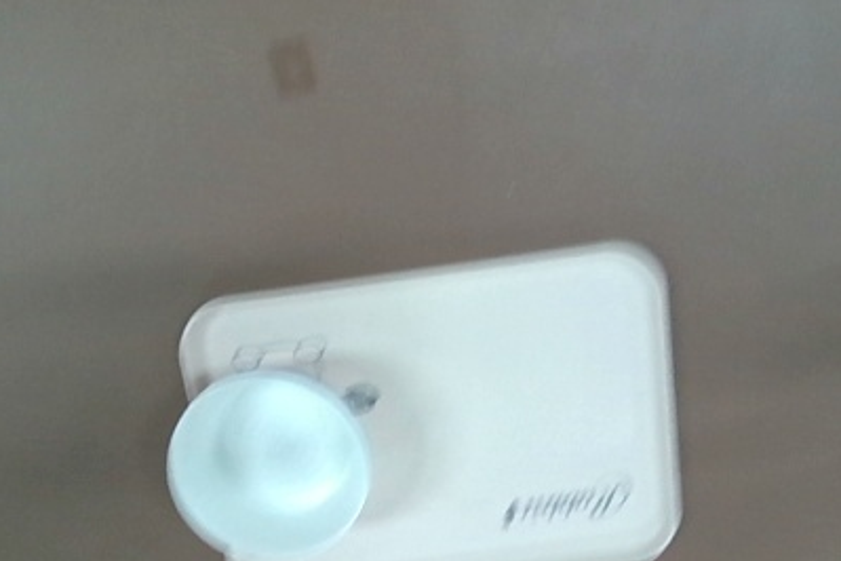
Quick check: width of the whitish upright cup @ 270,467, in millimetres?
Something like 120 millimetres.

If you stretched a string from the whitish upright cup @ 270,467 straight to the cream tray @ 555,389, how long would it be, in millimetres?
192 millimetres or so.

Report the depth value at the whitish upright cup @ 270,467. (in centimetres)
It's roughly 53.1 centimetres from the lens.

